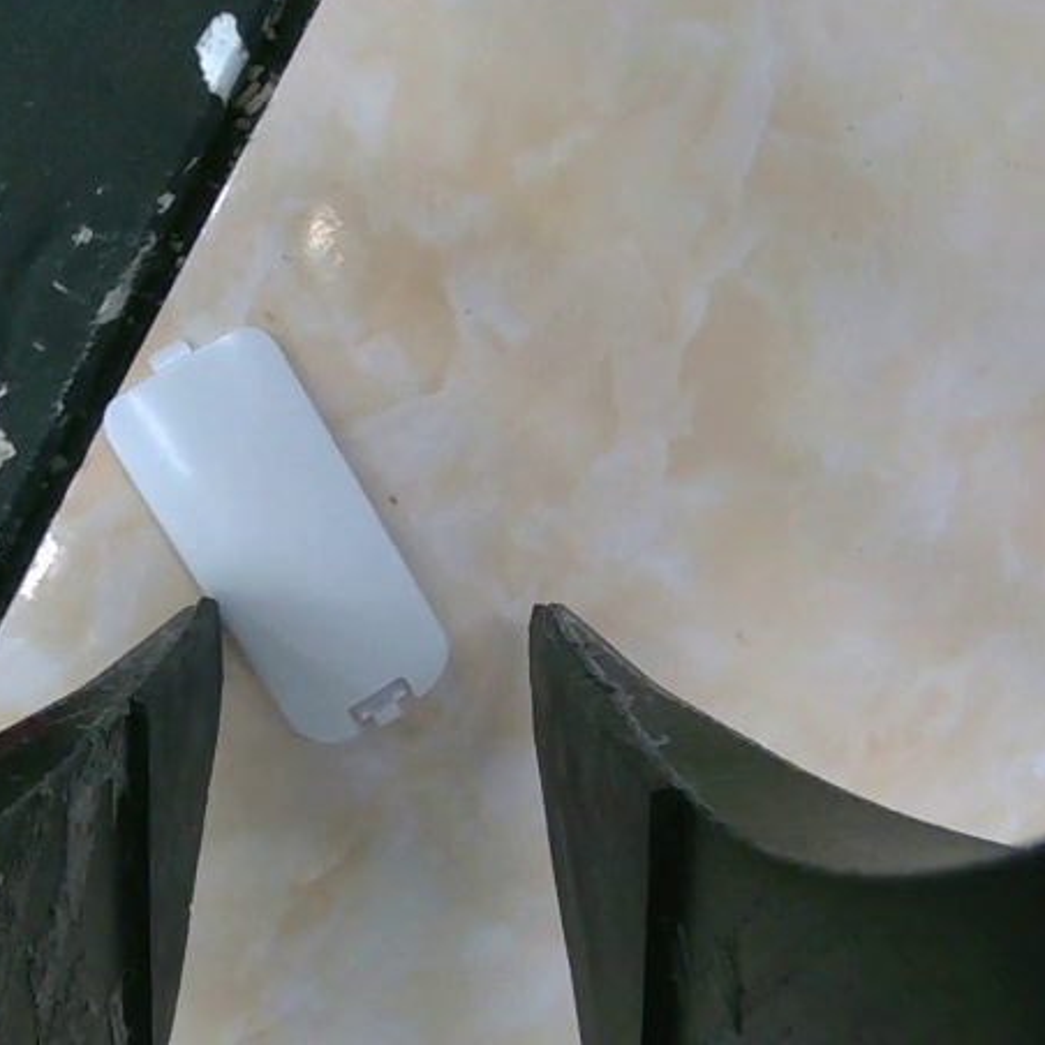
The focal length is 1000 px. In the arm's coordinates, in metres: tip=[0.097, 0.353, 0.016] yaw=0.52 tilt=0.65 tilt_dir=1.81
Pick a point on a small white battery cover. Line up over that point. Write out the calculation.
Small white battery cover: pixel (218, 438)
Where the gripper would land: (365, 617)
Gap right in the image ≈ -0.021 m
Gap up in the image ≈ 0.029 m
Image right, in the arm's axes = (cos(yaw), sin(yaw)) = (cos(0.52), sin(0.52)) = (0.868, 0.497)
Image up, in the arm's axes = (-sin(yaw), cos(yaw)) = (-0.497, 0.868)
Move = gap right × image right + gap up × image up = -0.021 × (0.868, 0.497) + 0.029 × (-0.497, 0.868) = (-0.033, 0.015) m
Goal = tip + move = (0.097, 0.353) + (-0.033, 0.015) = (0.064, 0.368) m
Length of the move = √((-0.033)² + 0.015²) = 0.036 m
Already lined up (within 0.02 m)? 0.036 ≥ 0.02, so no
